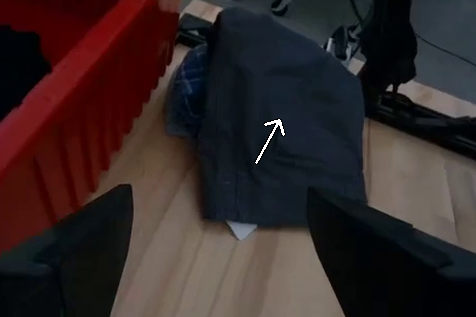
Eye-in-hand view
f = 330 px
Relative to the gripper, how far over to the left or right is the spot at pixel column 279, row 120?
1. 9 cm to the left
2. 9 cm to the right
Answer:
2. 9 cm to the right
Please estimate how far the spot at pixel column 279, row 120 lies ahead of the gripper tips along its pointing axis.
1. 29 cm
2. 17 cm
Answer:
1. 29 cm
